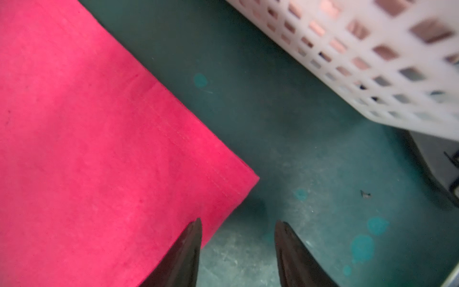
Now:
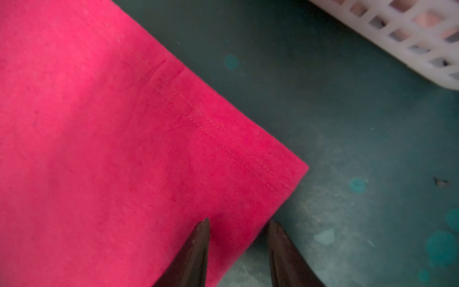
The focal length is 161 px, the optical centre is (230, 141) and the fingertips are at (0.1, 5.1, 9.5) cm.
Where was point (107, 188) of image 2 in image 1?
[78, 188]
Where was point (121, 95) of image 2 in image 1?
[95, 102]
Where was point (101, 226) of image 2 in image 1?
[70, 222]
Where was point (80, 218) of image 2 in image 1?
[51, 215]
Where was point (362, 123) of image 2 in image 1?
[307, 142]
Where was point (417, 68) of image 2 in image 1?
[349, 102]
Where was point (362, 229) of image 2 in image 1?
[302, 231]
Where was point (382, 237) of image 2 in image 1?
[318, 238]
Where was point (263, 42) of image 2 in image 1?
[229, 65]
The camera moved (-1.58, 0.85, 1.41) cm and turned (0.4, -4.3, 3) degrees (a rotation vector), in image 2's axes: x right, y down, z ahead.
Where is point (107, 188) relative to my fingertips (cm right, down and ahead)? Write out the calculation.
In image 1: (78, 188)
Lens distortion: small
Without the rotation = (78, 188) rotated by (-0.4, 4.3, -3) degrees = (102, 193)
Parallax in x = 102 - 107 = -5 px, too small to triangulate
Estimated depth ≈ 10.6 cm
Right of the camera ≈ -8.2 cm
Down from the camera ≈ 2.9 cm
Offset = (right, down, depth) - fingertips = (-8.2, 2.9, 10.6) - (0.1, 5.1, 9.5) = (-8.3, -2.2, 1.1) cm
Would the fingertips close on that exact spot? no
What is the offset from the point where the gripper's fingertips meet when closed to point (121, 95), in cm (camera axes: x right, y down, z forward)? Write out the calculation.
In image 1: (95, 102)
Lens distortion: small
Without the rotation = (95, 102) rotated by (-0.4, 4.3, -3) degrees = (113, 112)
Parallax in y = 112 - 95 = 17 px
Pixels from centre = 112 - 141 = -29 px
Depth = (focal length * move down - pixels from centre * move ahead) / parallax = (161 * 0.85 - (-29) * 1.41) / 17 = (136.85 - (-40.89)) / 17 = 177.74 / 17 = 10.5 cm
Right of the camera ≈ -7.2 cm
Down from the camera ≈ -2.8 cm
Offset = (right, down, depth) - fingertips = (-7.2, -2.8, 10.5) - (0.1, 5.1, 9.5) = (-7.3, -7.9, 1.0) cm
Would the fingertips close on that exact spot? no
